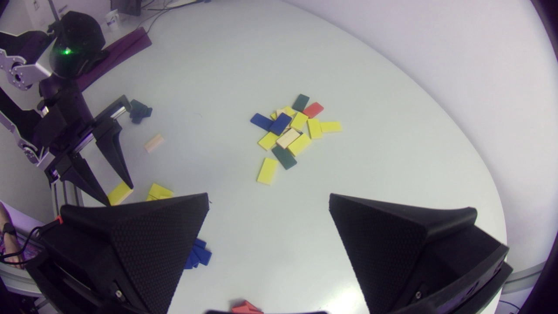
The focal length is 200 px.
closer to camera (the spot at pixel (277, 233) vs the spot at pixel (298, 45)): spot at pixel (277, 233)
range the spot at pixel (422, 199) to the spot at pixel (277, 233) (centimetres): 28.2
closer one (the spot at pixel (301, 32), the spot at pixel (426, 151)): spot at pixel (426, 151)
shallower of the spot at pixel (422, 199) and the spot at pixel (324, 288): spot at pixel (324, 288)
